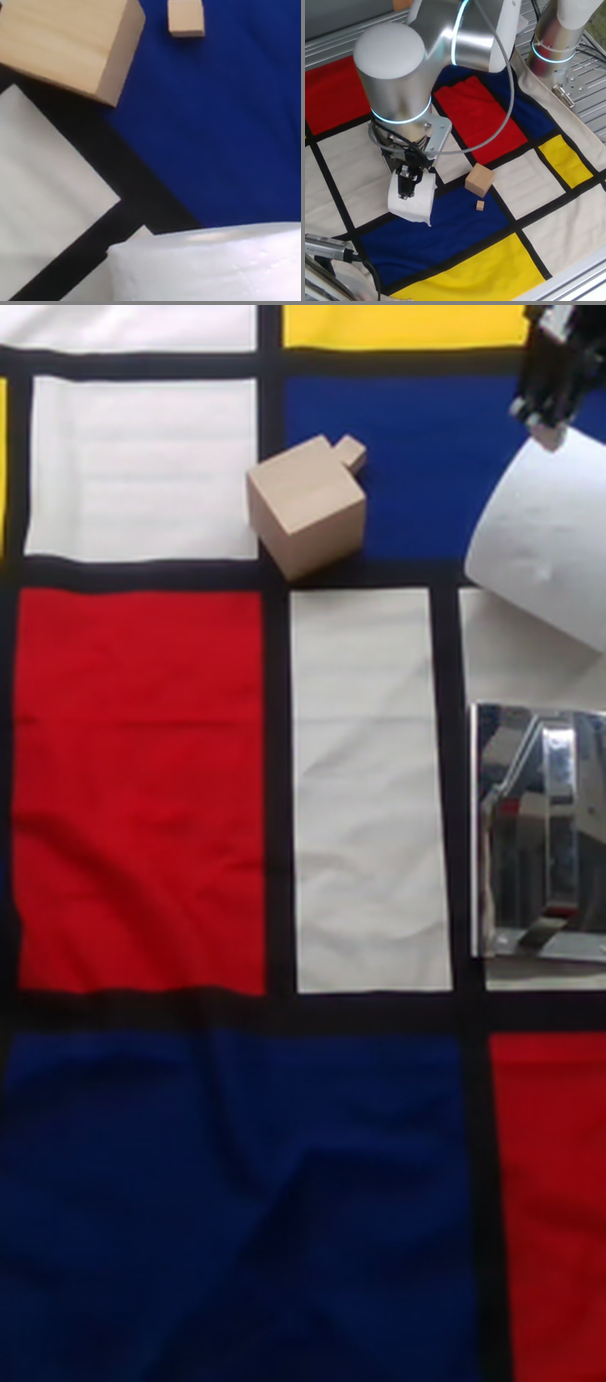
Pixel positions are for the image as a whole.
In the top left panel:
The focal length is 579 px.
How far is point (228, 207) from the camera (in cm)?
36.3
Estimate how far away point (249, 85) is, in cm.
36.4
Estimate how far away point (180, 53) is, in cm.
36.3
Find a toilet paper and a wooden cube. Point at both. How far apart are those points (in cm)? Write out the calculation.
Toilet paper: pixel (227, 291), depth ≈ 21.4 cm
Wooden cube: pixel (64, 27), depth ≈ 30.4 cm
Offset in the image plane ≈ 14.8 cm
Depth offset = 30.4 − 21.4 = 9.0 cm
Distance = √(offset in the image plane² + depth offset²) = √(14.8² + 9.0²) = 17.3 cm
